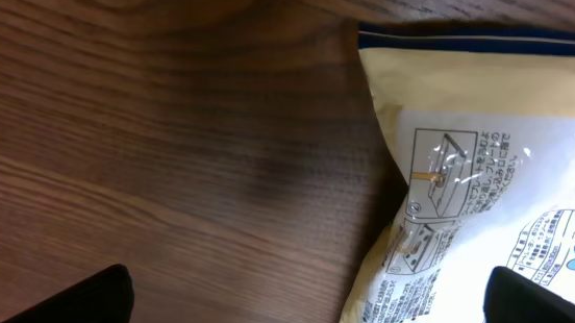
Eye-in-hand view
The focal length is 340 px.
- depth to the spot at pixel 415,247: 134 millimeters
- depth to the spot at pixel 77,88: 166 millimeters
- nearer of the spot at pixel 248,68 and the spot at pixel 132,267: the spot at pixel 248,68
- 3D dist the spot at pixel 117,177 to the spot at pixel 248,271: 94 millimeters
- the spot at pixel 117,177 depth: 189 millimeters
